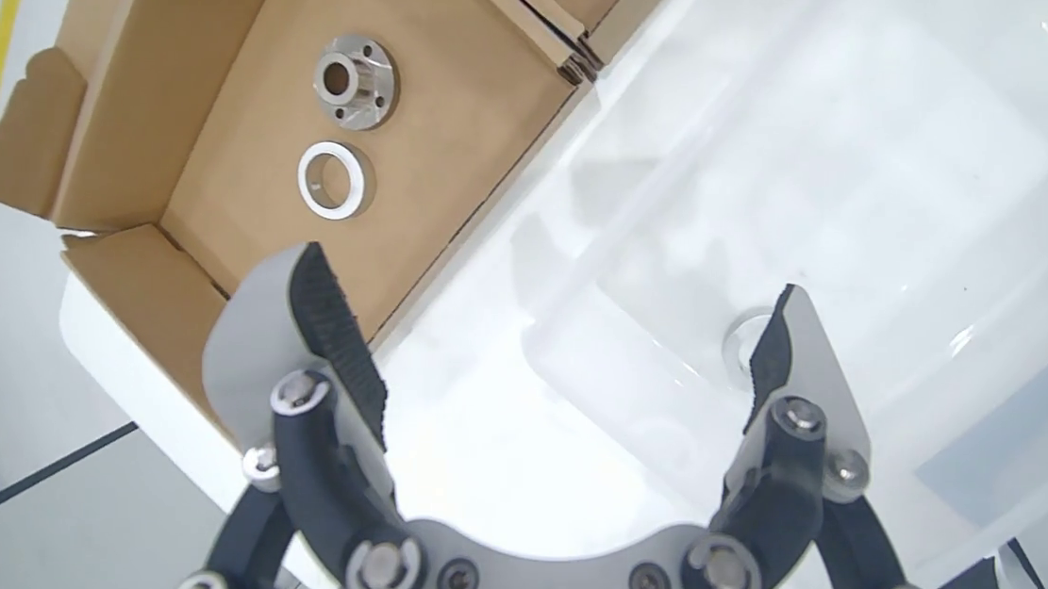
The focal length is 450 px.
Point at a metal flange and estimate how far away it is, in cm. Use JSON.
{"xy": [353, 79], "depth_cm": 25.3}
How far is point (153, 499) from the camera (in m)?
0.599
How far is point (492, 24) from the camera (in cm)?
24.9
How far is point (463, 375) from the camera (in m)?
0.307
